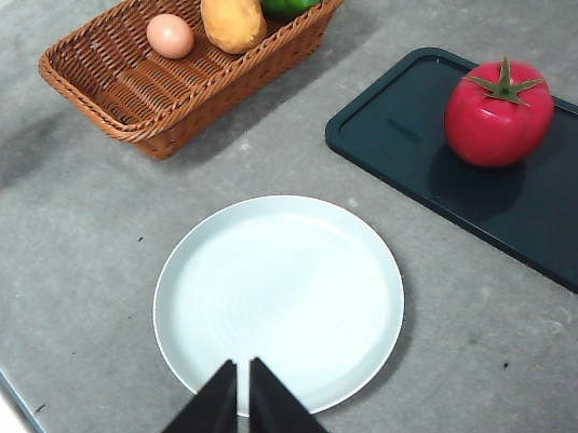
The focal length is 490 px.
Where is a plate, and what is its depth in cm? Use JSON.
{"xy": [286, 281], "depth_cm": 38.2}
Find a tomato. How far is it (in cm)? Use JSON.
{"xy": [499, 108], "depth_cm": 35.8}
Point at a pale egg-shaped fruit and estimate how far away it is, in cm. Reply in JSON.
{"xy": [169, 32], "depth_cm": 52.0}
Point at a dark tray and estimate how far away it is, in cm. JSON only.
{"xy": [521, 205], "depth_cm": 38.3}
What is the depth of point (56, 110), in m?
0.552
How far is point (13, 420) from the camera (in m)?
0.363
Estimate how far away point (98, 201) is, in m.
0.466
